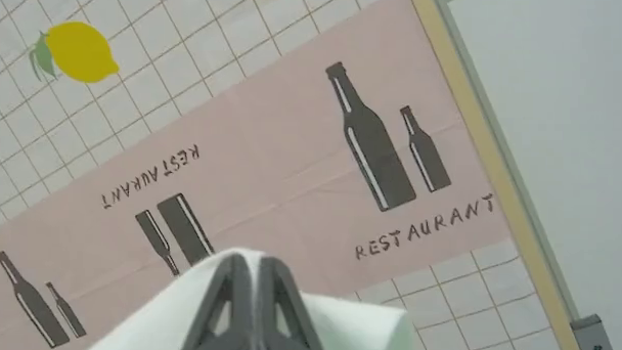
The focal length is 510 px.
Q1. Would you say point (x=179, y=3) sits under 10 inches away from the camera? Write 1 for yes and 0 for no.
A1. 0

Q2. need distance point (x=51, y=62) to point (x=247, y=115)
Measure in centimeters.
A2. 28.4 centimeters

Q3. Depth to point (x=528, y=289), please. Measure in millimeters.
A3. 636 millimeters

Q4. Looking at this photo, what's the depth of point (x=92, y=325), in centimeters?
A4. 75.8 centimeters

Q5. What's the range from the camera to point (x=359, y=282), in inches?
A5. 26.4 inches

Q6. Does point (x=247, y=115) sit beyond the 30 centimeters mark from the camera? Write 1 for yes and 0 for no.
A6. 1

